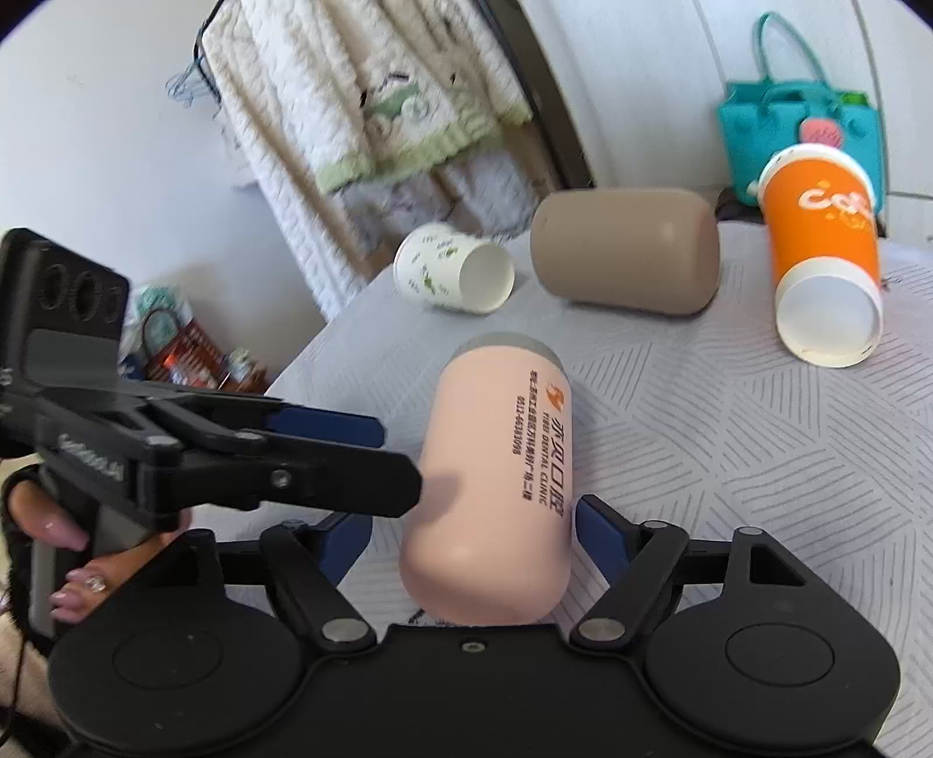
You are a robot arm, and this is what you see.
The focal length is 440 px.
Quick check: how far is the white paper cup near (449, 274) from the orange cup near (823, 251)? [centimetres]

~23.4 cm

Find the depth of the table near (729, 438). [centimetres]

Around 16.7 cm.

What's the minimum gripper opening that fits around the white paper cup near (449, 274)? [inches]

I'd say 2.3 in.

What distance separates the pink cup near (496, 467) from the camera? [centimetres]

Close to 13.1 cm.

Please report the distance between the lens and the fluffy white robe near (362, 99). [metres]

The depth is 0.587 m.

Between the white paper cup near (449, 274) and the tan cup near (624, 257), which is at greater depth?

It's the white paper cup.

